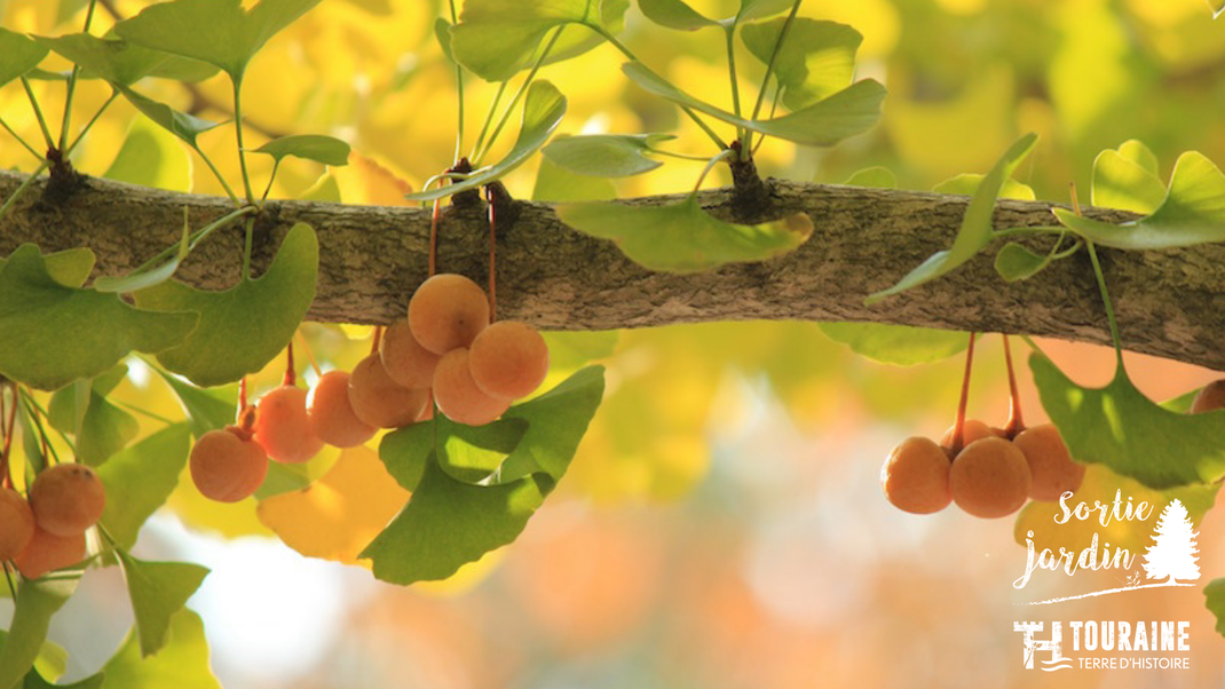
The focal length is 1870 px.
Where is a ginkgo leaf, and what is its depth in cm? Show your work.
Pixel: (792, 124)
Endpoints: (622, 70), (876, 119)
Apparent size = sqrt((876 - 622)^2 + (119 - 70)^2) = 259 px
Real size: about 6.9 cm
Distance = focal length * real size / apparent size = 1870 * 6.9 / 259 = 49.8 cm
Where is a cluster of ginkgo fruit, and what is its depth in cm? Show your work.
Pixel: (384, 388)
Endpoints: (192, 472), (530, 327)
Apparent size = sqrt((530 - 192)^2 + (472 - 327)^2) = 368 px
Real size: about 10.9 cm
Distance = focal length * real size / apparent size = 1870 * 10.9 / 368 = 55.4 cm
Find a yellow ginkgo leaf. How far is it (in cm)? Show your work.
Pixel: (337, 508)
Endpoints: (278, 535), (396, 482)
Apparent size = sqrt((396 - 278)^2 + (535 - 482)^2) = 129 px
Real size: about 4.5 cm
Distance = focal length * real size / apparent size = 1870 * 4.5 / 129 = 65.2 cm
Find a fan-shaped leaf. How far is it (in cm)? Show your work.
Pixel: (240, 314)
Endpoints: (161, 365), (316, 262)
Apparent size = sqrt((316 - 161)^2 + (365 - 262)^2) = 186 px
Real size: about 5.1 cm
Distance = focal length * real size / apparent size = 1870 * 5.1 / 186 = 51.3 cm
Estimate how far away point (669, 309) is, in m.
0.592
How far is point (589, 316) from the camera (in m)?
0.589
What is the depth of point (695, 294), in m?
0.586
